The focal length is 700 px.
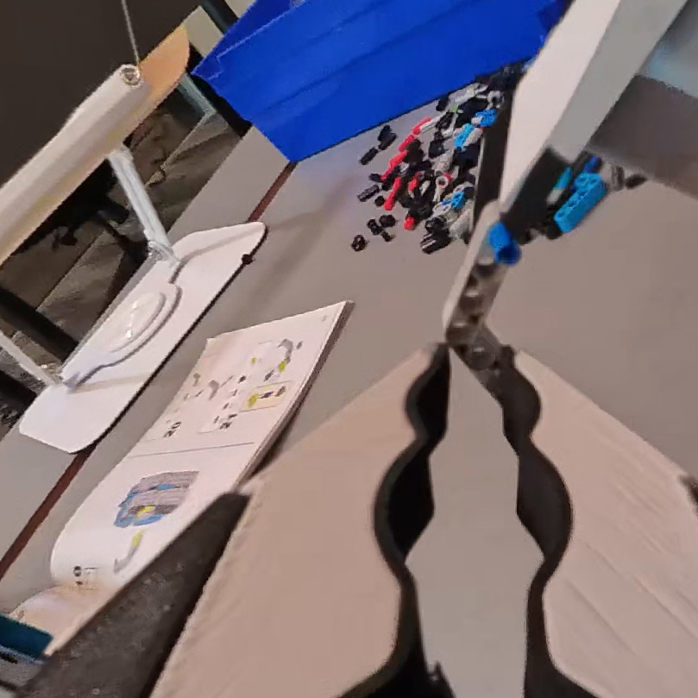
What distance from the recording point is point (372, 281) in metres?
0.417

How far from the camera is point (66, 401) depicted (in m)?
0.597

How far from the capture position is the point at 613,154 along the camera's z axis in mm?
158

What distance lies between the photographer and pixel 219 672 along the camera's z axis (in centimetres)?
7.1

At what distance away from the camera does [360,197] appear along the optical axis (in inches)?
19.87

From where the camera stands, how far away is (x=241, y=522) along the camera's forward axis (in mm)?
92
